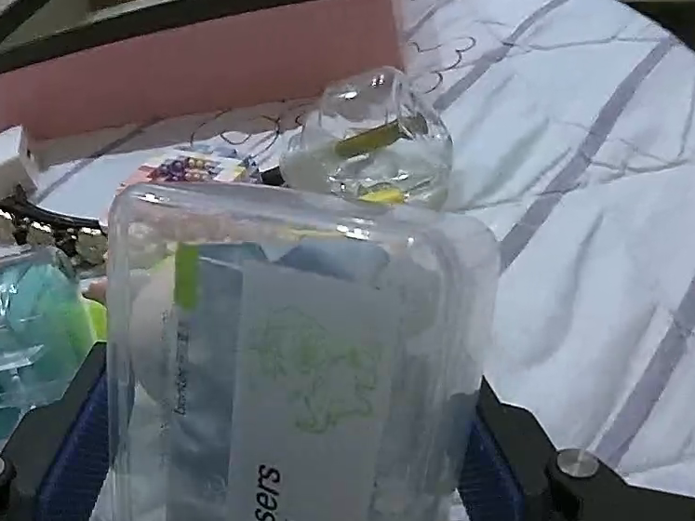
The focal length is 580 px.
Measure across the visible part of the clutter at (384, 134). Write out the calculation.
Actual size ≈ 5.3 cm
Endpoints: (304, 126), (452, 141)
Apparent size = √((452 − 304)² + (141 − 126)²) = 149 px
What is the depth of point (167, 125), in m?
0.279
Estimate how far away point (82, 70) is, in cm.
27.7
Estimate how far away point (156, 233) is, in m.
0.094
